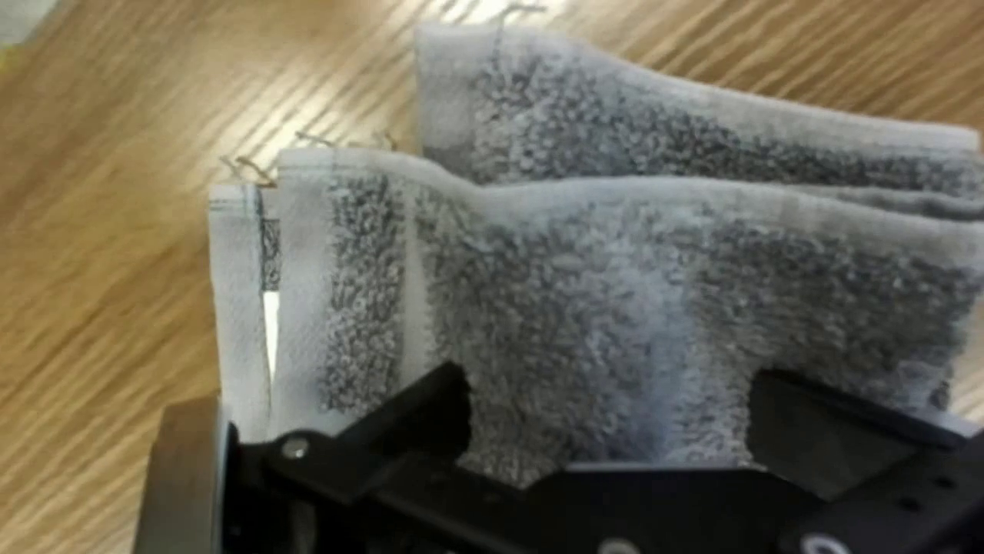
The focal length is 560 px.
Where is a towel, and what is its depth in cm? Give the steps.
Pixel: (613, 293)
Endpoints: (281, 306), (954, 356)
Size in pixels = √((954 - 281)² + (356 - 306)²) = 675 px
Real size ≈ 15.8 cm
Depth = focal length · real size / size in pixels = 560 · 15.8 / 675 = 13.1 cm
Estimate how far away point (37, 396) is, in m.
0.17
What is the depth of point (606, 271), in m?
0.13
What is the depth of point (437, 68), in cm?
13.5
